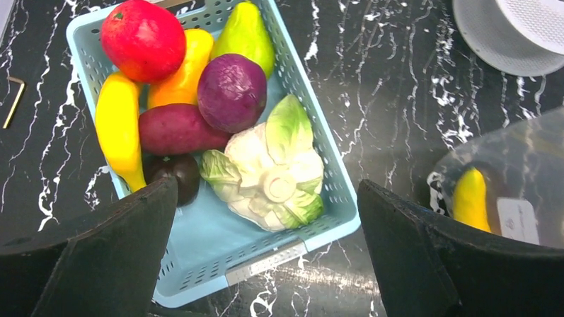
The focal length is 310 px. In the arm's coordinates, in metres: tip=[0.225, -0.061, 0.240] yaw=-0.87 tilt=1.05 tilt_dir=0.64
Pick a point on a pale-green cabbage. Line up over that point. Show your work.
Pale-green cabbage: pixel (264, 175)
Where the gripper would land: (253, 194)
Offset right in the picture ≈ 0.010 m
Offset up in the picture ≈ 0.016 m
Picture right, in the arm's axes = (cos(yaw), sin(yaw)) = (cos(-0.87), sin(-0.87)) = (0.645, -0.764)
Picture up, in the arm's axes = (-sin(yaw), cos(yaw)) = (0.764, 0.645)
Move = offset right × picture right + offset up × picture up = 0.010 × (0.645, -0.764) + 0.016 × (0.764, 0.645) = (0.019, 0.003) m
Goal = tip + move = (0.225, -0.061) + (0.019, 0.003) = (0.244, -0.058) m
Distance to move = √(0.019² + 0.003²) = 0.019 m
Lined up before the move (within 0.02 m)? 0.019 < 0.02, so yes
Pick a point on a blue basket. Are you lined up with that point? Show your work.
Blue basket: pixel (220, 250)
Where the gripper would land: (253, 194)
Offset right in the picture ≈ -0.035 m
Offset up in the picture ≈ -0.063 m
Picture right, in the arm's axes = (cos(yaw), sin(yaw)) = (cos(-0.87), sin(-0.87)) = (0.645, -0.764)
Picture up, in the arm's axes = (-sin(yaw), cos(yaw)) = (0.764, 0.645)
Move = offset right × picture right + offset up × picture up = -0.035 × (0.645, -0.764) + (-0.063) × (0.764, 0.645) = (-0.071, -0.014) m
Goal = tip + move = (0.225, -0.061) + (-0.071, -0.014) = (0.154, -0.075) m
Distance to move = √((-0.071)² + (-0.014)²) = 0.072 m
Lined up (within 0.02 m)? 0.072 ≥ 0.02, so no
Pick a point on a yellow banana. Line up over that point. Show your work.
Yellow banana: pixel (116, 114)
Where the gripper would land: (253, 194)
Offset right in the picture ≈ -0.124 m
Offset up in the picture ≈ 0.069 m
Picture right, in the arm's axes = (cos(yaw), sin(yaw)) = (cos(-0.87), sin(-0.87)) = (0.645, -0.764)
Picture up, in the arm's axes = (-sin(yaw), cos(yaw)) = (0.764, 0.645)
Move = offset right × picture right + offset up × picture up = -0.124 × (0.645, -0.764) + 0.069 × (0.764, 0.645) = (-0.027, 0.139) m
Goal = tip + move = (0.225, -0.061) + (-0.027, 0.139) = (0.198, 0.078) m
Distance to move = √((-0.027)² + 0.139²) = 0.142 m
Lined up before the move (within 0.02 m)? 0.142 ≥ 0.02, so no
